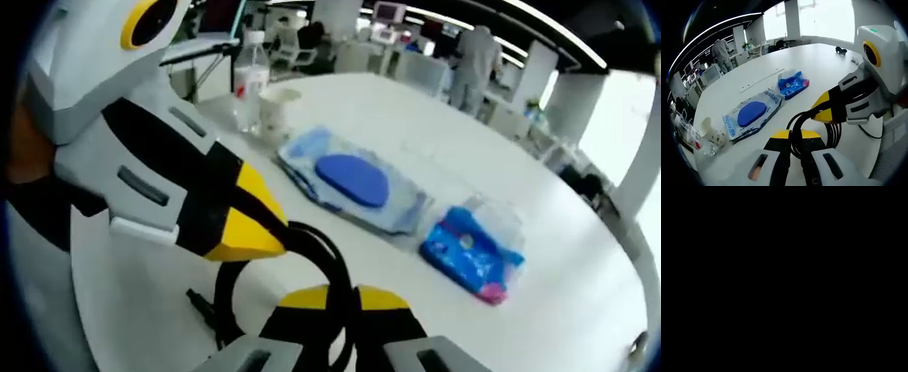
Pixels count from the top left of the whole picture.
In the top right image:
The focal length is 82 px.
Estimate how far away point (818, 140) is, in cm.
7.5
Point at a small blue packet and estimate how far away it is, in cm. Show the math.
Location: (793, 83)
Edge pixels: (783, 72), (798, 93)
Span in pixels = sqrt((798 - 783)^2 + (93 - 72)^2) = 26 px
True span: about 10.1 cm
Depth = focal length * true span / span in pixels = 82 * 10.1 / 26 = 31.9 cm
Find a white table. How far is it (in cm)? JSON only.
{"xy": [815, 66], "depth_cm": 48.3}
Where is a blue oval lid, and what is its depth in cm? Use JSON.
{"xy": [753, 114], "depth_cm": 22.6}
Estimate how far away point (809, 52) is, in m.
0.794
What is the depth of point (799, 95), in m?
0.291
